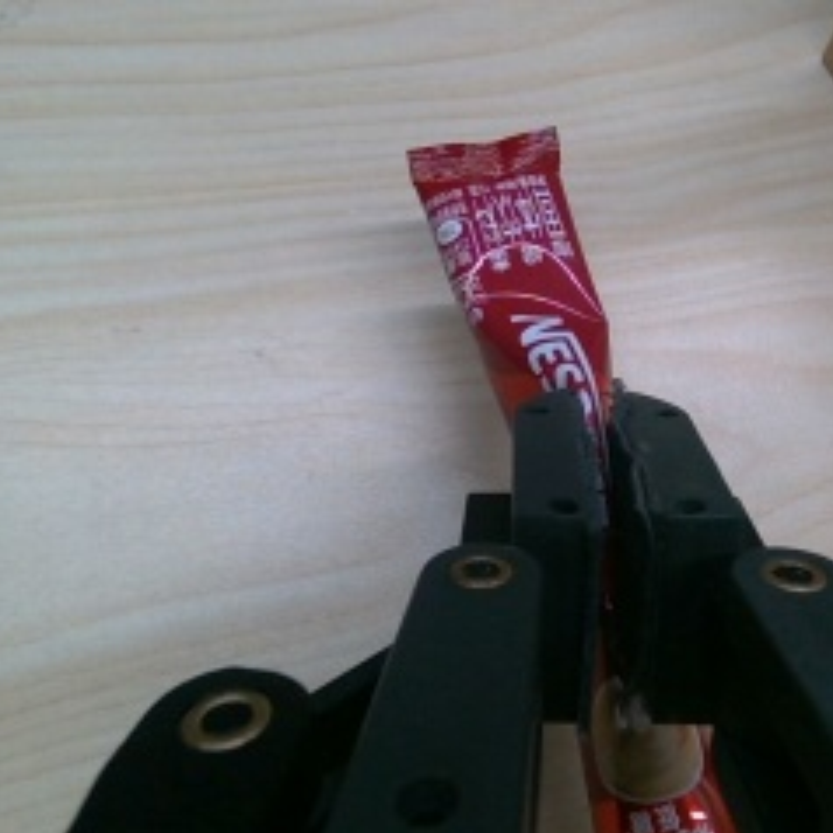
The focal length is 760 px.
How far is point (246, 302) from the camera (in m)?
0.146
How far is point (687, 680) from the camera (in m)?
0.079
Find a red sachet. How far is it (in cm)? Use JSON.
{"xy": [523, 299], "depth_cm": 10.9}
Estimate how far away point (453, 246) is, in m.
0.115
